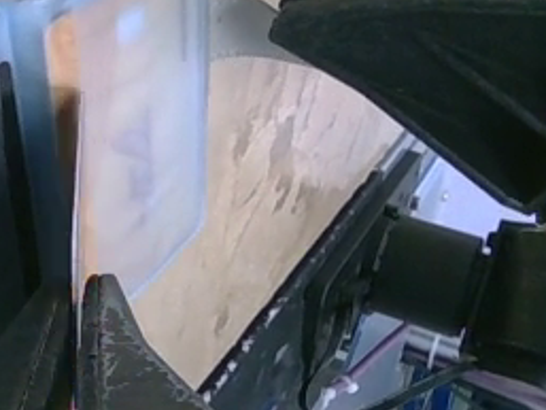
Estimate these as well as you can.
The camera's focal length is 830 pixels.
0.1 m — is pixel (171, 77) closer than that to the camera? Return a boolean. False
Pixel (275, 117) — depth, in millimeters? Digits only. 325
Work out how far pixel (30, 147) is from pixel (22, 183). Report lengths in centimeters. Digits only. 0.7
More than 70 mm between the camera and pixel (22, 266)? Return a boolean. True
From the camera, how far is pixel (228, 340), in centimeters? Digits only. 35.7
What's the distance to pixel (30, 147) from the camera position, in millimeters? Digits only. 154
